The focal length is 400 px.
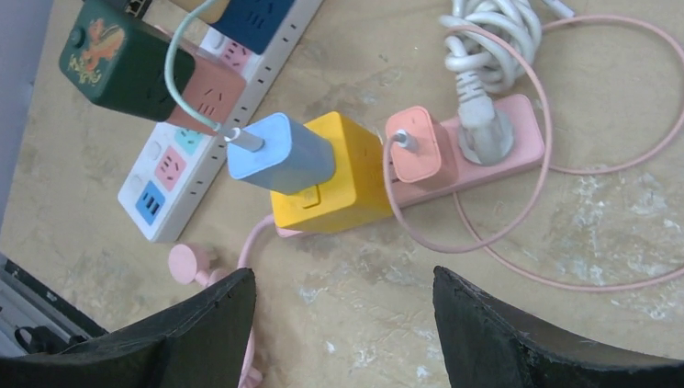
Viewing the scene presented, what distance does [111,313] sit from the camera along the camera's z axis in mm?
455

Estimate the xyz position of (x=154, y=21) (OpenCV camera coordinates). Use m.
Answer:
(-0.219, -0.201, 0.474)

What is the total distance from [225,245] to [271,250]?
55 mm

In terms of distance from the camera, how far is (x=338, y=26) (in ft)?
1.145

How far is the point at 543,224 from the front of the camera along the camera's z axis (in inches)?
10.04

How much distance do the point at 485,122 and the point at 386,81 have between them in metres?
0.118

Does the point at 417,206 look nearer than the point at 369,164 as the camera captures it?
No

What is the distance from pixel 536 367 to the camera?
6.5 centimetres

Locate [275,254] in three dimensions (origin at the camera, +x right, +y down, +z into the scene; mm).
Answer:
(-59, 54, 353)

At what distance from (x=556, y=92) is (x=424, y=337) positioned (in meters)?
0.190

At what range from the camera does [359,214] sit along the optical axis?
9.86 inches

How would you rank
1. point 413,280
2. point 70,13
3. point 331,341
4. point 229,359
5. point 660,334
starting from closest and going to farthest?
point 229,359, point 660,334, point 413,280, point 331,341, point 70,13

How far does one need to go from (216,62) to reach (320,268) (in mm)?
192

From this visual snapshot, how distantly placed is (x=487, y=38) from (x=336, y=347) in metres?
0.244

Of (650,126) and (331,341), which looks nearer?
(650,126)

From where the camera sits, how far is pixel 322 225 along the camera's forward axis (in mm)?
262

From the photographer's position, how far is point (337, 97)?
341 millimetres

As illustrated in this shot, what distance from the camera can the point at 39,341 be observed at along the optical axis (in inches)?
20.01

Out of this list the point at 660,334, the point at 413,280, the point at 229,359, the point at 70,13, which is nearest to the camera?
the point at 229,359

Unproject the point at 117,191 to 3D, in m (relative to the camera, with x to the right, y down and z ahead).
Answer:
(-0.267, -0.002, 0.474)

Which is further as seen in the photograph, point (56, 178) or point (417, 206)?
point (56, 178)

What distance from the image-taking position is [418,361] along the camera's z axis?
11.13 inches

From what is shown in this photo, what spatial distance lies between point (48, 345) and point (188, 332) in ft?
1.855
